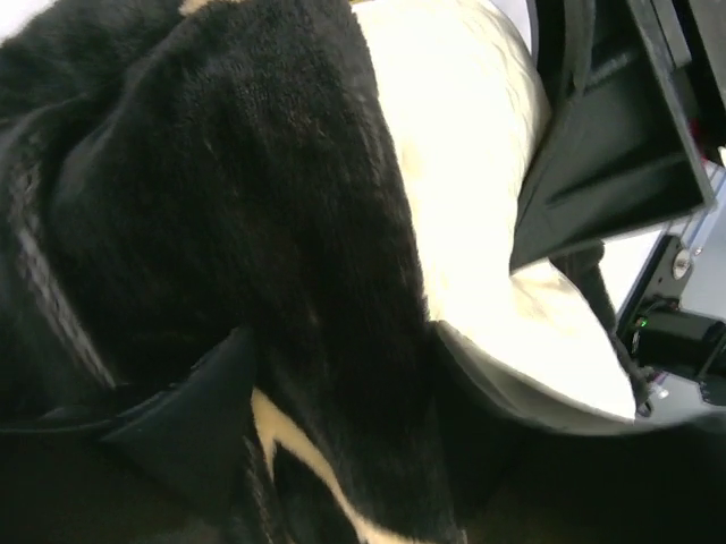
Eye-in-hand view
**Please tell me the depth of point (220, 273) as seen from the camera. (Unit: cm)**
~13.1 cm.

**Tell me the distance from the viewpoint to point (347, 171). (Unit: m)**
~0.124 m.

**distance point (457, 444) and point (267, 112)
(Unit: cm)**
~9.9 cm.

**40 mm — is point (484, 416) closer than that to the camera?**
No.

